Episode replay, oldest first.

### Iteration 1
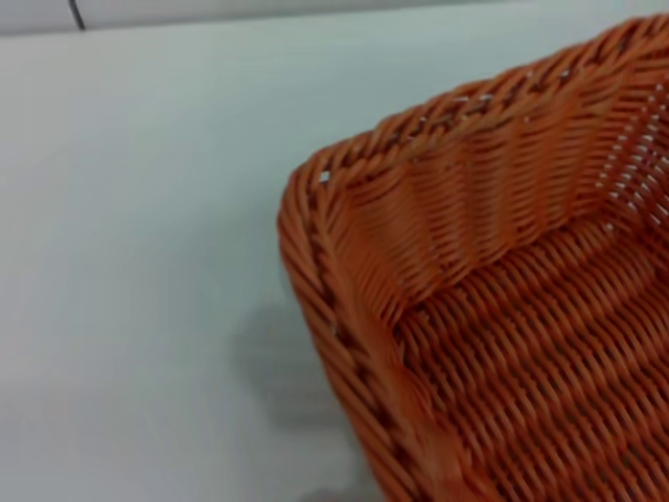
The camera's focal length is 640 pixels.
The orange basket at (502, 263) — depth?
From where the picture was taken, the orange basket at (502, 263) is about 0.320 m away.

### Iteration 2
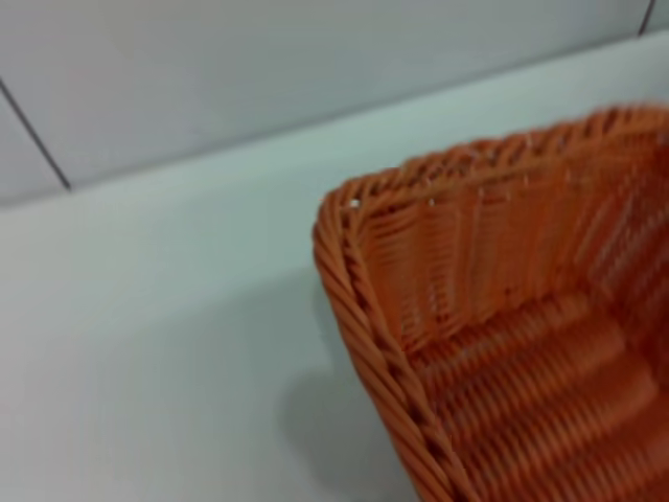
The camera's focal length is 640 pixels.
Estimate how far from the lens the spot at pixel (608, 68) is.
In this image, the depth of the spot at pixel (608, 68) is roughly 0.471 m.
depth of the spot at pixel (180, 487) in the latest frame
Seen from the camera, the spot at pixel (180, 487) in the latest frame lies at a depth of 0.309 m.
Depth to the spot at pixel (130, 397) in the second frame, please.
Relative to the camera, the spot at pixel (130, 397) in the second frame sits at a depth of 0.336 m.
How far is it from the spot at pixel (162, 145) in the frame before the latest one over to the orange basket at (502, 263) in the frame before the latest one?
The orange basket at (502, 263) in the frame before the latest one lies at a distance from the spot at pixel (162, 145) in the frame before the latest one of about 0.198 m.
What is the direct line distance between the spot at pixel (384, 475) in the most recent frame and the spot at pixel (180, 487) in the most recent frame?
A string stretched from the spot at pixel (384, 475) in the most recent frame to the spot at pixel (180, 487) in the most recent frame would measure 0.099 m.
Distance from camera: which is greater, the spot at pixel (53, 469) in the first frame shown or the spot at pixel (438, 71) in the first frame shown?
Of the spot at pixel (53, 469) in the first frame shown and the spot at pixel (438, 71) in the first frame shown, the one with the larger depth is the spot at pixel (438, 71) in the first frame shown.
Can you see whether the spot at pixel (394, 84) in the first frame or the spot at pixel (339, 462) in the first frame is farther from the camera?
Measured from the camera, the farther of the spot at pixel (394, 84) in the first frame and the spot at pixel (339, 462) in the first frame is the spot at pixel (394, 84) in the first frame.
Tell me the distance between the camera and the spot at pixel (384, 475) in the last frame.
The distance between the lens and the spot at pixel (384, 475) in the last frame is 0.313 m.
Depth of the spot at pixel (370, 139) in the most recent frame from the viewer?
The spot at pixel (370, 139) in the most recent frame appears at a camera distance of 0.435 m.
